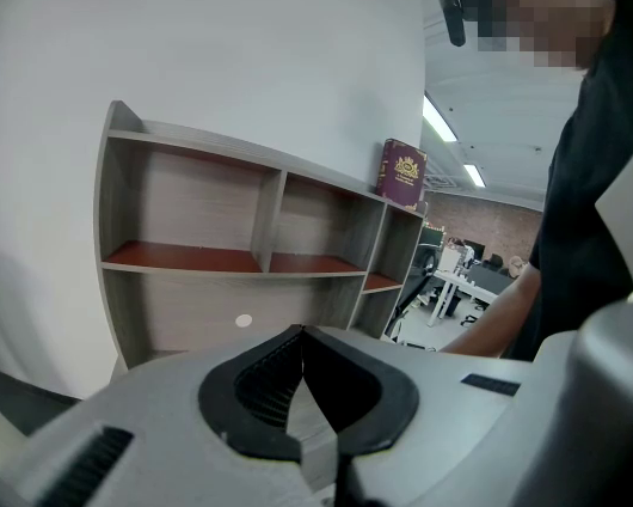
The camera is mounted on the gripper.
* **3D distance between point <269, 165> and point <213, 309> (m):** 0.41
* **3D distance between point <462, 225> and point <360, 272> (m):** 5.00
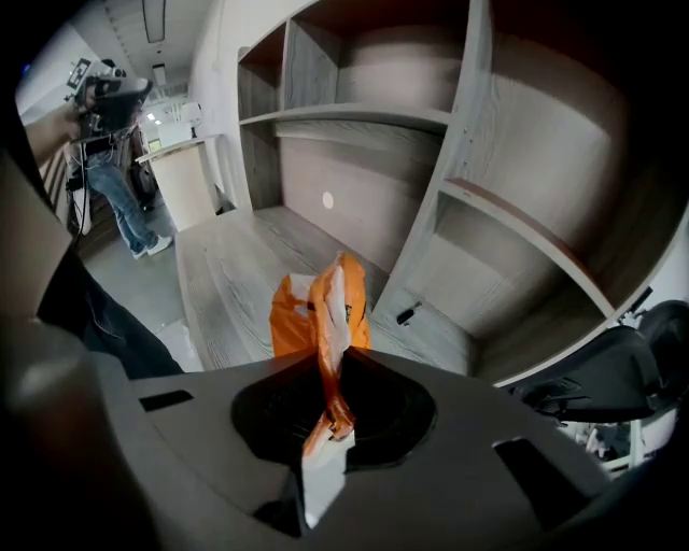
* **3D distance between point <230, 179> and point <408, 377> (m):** 1.59
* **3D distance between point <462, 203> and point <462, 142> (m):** 0.12
